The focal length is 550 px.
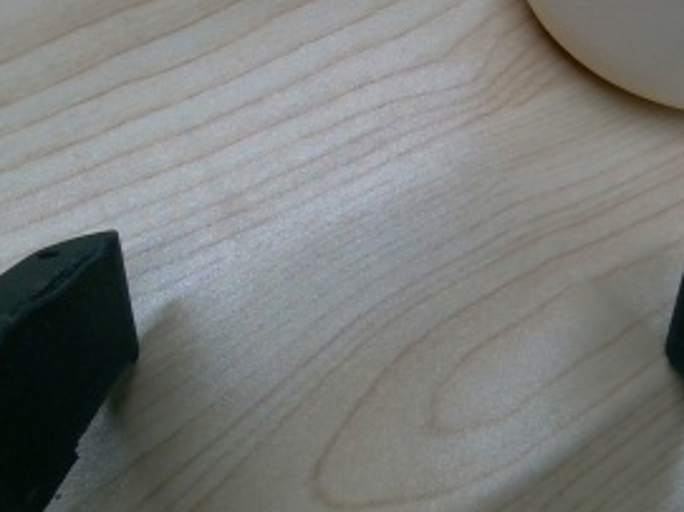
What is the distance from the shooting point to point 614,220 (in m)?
0.102

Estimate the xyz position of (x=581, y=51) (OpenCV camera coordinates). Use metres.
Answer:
(0.049, -0.042, 0.110)

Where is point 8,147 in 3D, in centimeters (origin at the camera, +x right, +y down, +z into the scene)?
(-6.6, -2.2, 11.1)

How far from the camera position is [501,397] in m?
0.090

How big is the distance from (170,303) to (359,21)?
0.244 ft

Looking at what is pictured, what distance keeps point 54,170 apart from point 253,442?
0.218 feet

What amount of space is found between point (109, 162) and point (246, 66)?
3.5cm

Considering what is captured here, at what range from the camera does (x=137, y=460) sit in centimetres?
8.7

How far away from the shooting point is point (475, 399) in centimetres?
9.0

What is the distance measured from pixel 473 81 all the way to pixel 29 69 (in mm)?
95

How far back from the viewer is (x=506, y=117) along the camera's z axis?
0.112m

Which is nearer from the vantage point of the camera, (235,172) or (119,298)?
(119,298)

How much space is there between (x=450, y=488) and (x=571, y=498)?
0.019 meters

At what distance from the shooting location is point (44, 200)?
0.106 meters

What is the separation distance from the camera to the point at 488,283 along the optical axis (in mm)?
98

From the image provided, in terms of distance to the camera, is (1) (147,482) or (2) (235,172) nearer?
(1) (147,482)

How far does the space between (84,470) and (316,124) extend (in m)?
0.075

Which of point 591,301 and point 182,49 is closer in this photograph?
point 591,301

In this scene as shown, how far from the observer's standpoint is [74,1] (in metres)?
0.126

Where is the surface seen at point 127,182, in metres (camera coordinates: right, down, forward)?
(-0.042, -0.014, 0.107)

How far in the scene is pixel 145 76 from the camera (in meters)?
0.117
